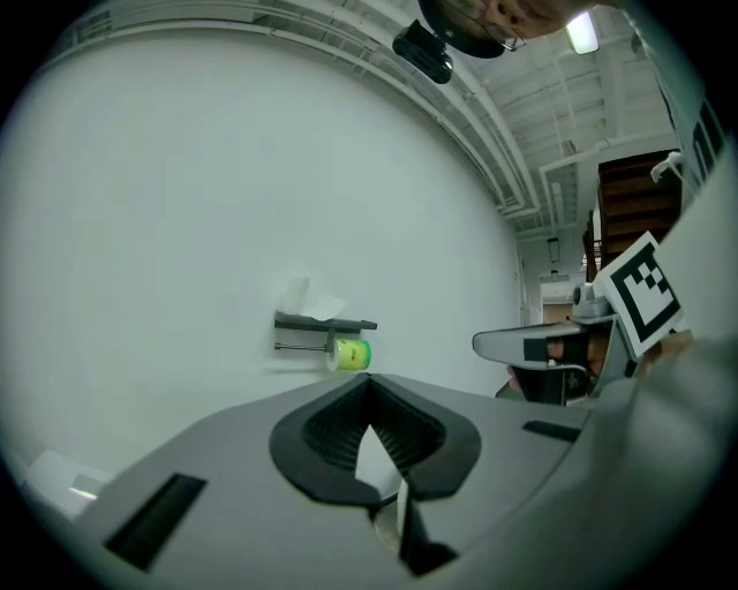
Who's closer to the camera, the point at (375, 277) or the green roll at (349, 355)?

The green roll at (349, 355)

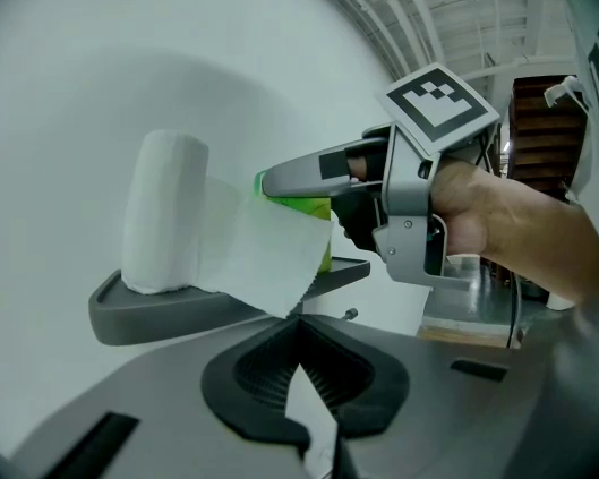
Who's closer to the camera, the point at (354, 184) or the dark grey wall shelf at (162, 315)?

The dark grey wall shelf at (162, 315)

